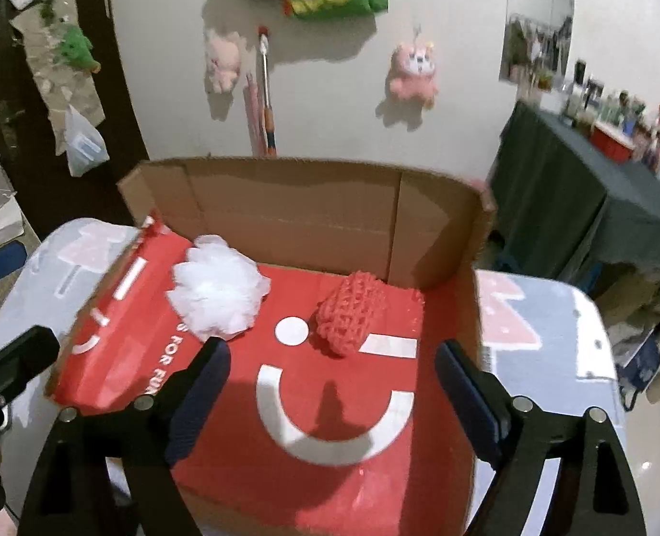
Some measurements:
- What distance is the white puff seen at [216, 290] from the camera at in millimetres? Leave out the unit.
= 246
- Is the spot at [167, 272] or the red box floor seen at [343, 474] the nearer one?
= red box floor seen at [343, 474]
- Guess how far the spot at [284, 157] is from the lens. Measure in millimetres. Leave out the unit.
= 237
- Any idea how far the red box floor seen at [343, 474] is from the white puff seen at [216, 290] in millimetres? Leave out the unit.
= 188
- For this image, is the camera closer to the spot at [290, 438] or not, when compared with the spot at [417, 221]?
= Yep
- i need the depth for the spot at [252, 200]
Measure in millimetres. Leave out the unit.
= 278
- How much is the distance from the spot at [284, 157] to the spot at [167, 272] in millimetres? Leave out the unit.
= 196
